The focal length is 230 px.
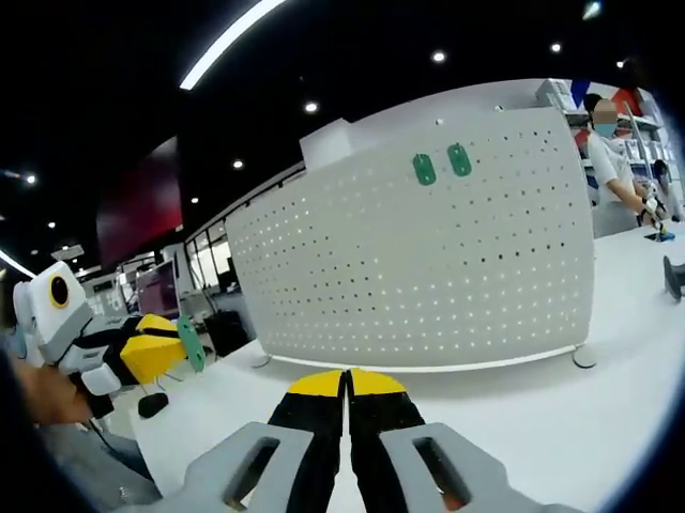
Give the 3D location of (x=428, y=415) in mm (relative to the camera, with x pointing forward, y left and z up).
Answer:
(239, -110, -202)

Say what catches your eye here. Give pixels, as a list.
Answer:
- white table (535, 428)

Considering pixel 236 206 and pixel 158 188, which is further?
pixel 236 206

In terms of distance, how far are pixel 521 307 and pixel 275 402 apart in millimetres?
436

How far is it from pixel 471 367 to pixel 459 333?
7.0 centimetres

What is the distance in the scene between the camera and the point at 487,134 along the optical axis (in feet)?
0.72

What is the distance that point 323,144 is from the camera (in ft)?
8.74

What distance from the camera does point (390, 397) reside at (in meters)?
0.08

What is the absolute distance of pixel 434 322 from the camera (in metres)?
0.32

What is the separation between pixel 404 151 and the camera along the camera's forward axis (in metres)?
0.28

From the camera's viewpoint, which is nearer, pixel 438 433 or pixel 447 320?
pixel 438 433

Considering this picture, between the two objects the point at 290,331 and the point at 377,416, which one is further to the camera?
the point at 290,331

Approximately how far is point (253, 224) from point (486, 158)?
44.8 centimetres

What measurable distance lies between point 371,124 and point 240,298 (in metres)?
2.73

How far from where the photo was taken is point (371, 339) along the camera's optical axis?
377 millimetres

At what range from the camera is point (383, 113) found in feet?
8.13

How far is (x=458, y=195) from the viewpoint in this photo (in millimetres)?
263

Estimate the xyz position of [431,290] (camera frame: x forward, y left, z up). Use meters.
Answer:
(0.310, -0.124, -0.037)
